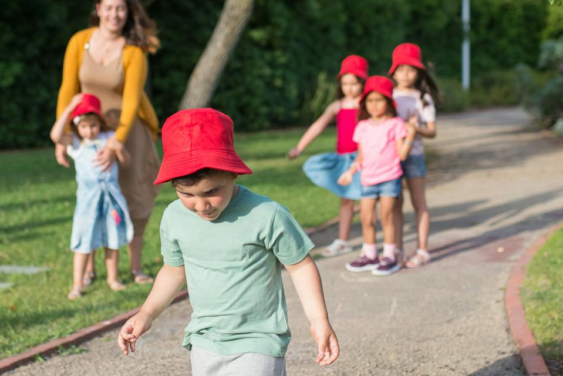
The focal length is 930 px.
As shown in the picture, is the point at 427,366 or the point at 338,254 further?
the point at 338,254

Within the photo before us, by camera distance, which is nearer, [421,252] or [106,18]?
[106,18]

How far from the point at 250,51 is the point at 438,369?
69.6 feet

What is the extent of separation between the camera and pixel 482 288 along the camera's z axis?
7262 millimetres

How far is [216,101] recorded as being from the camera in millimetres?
25442

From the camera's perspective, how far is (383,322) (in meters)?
6.29

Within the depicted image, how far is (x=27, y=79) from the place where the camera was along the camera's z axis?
71.0ft

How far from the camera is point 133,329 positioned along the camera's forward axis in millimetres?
3406

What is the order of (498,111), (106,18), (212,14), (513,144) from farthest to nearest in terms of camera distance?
(498,111)
(212,14)
(513,144)
(106,18)

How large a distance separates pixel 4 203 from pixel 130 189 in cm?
520

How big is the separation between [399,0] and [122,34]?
83.5ft

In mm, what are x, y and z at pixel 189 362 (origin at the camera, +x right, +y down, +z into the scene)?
(-545, 1035, 5451)

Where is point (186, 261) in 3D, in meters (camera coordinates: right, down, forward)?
(-0.35, 0.27, 3.46)

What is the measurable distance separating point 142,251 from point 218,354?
201 inches

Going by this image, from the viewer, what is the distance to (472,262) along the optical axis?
8301 millimetres

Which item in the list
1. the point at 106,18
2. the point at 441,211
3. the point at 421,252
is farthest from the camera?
the point at 441,211

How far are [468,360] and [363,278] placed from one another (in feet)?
7.27

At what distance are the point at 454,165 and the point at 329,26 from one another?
1331 centimetres

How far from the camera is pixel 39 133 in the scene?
22.3 m

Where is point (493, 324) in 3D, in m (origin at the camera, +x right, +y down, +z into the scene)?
(1.40, 0.90, 6.23)

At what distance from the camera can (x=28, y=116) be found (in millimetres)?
21849

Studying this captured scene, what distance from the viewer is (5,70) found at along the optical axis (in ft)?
68.1

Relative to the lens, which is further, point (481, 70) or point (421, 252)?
point (481, 70)
